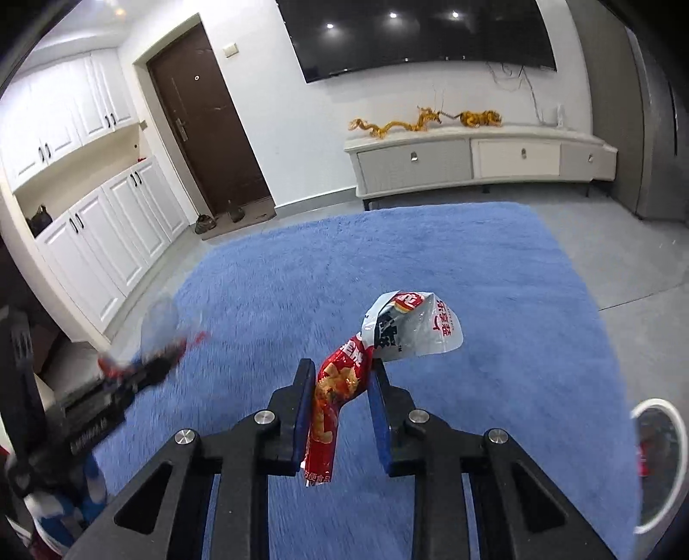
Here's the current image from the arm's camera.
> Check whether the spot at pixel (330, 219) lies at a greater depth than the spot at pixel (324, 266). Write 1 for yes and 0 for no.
1
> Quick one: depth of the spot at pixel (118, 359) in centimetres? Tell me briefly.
Roughly 115.1 centimeters from the viewpoint.
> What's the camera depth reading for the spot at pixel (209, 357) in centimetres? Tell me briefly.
26.0 centimeters from the camera.
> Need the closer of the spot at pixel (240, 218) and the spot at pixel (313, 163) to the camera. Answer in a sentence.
The spot at pixel (313, 163) is the nearer one.
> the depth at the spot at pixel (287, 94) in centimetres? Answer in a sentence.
The spot at pixel (287, 94) sits about 113.8 centimeters away.
